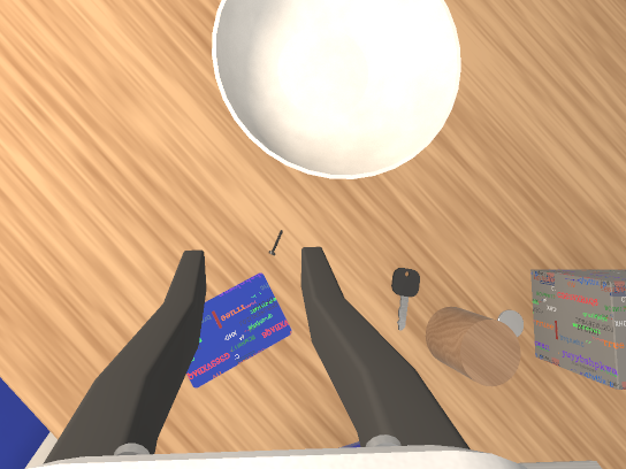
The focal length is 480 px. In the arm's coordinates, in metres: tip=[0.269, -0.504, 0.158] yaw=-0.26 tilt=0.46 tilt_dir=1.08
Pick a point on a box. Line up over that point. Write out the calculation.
Box: at (605, 324)
Where the gripper would land: (218, 240)
Offset right in the picture ≈ 0.264 m
Offset up in the picture ≈ -0.063 m
Picture right, in the arm's axes = (cos(yaw), sin(yaw)) = (cos(-0.26), sin(-0.26)) = (0.966, -0.257)
Picture up, in the arm's axes = (-sin(yaw), cos(yaw)) = (0.257, 0.966)
Move = offset right · picture right + offset up · picture up = 0.264 · (0.966, -0.257) + (-0.063) · (0.257, 0.966) = (0.239, -0.129) m
Target = tip + move = (0.269, -0.504) + (0.239, -0.129) = (0.508, -0.633) m
Length of the move = √(0.239² + (-0.129)²) = 0.272 m
Lined up before the move (within 0.02 m)? 0.272 ≥ 0.02, so no
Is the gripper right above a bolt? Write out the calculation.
Bolt: at (276, 243)
Where the gripper would land: (218, 240)
Offset right in the picture ≈ 0.046 m
Offset up in the picture ≈ -0.003 m
Picture right, in the arm's axes = (cos(yaw), sin(yaw)) = (cos(-0.26), sin(-0.26)) = (0.966, -0.257)
Picture up, in the arm's axes = (-sin(yaw), cos(yaw)) = (0.257, 0.966)
Move = offset right · picture right + offset up · picture up = 0.046 · (0.966, -0.257) + (-0.003) · (0.257, 0.966) = (0.044, -0.015) m
Target = tip + move = (0.269, -0.504) + (0.044, -0.015) = (0.313, -0.519) m
Length of the move = √(0.044² + (-0.015)²) = 0.046 m
Lined up (within 0.02 m)? 0.046 ≥ 0.02, so no
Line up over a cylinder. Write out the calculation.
Cylinder: at (473, 345)
Where the gripper would land: (218, 240)
Offset right in the picture ≈ 0.178 m
Offset up in the picture ≈ -0.078 m
Picture right, in the arm's axes = (cos(yaw), sin(yaw)) = (cos(-0.26), sin(-0.26)) = (0.966, -0.257)
Picture up, in the arm's axes = (-sin(yaw), cos(yaw)) = (0.257, 0.966)
Move = offset right · picture right + offset up · picture up = 0.178 · (0.966, -0.257) + (-0.078) · (0.257, 0.966) = (0.152, -0.121) m
Target = tip + move = (0.269, -0.504) + (0.152, -0.121) = (0.421, -0.625) m
Length of the move = √(0.152² + (-0.121)²) = 0.194 m
Lined up before the move (within 0.02 m)? 0.194 ≥ 0.02, so no
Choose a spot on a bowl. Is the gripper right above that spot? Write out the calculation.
Bowl: at (336, 54)
Where the gripper would land: (218, 240)
Offset right in the picture ≈ 0.101 m
Offset up in the picture ≈ 0.152 m
Picture right, in the arm's axes = (cos(yaw), sin(yaw)) = (cos(-0.26), sin(-0.26)) = (0.966, -0.257)
Picture up, in the arm's axes = (-sin(yaw), cos(yaw)) = (0.257, 0.966)
Move = offset right · picture right + offset up · picture up = 0.101 · (0.966, -0.257) + 0.152 · (0.257, 0.966) = (0.137, 0.121) m
Target = tip + move = (0.269, -0.504) + (0.137, 0.121) = (0.406, -0.383) m
Length of the move = √(0.137² + 0.121²) = 0.183 m
Lined up (within 0.02 m)? 0.183 ≥ 0.02, so no
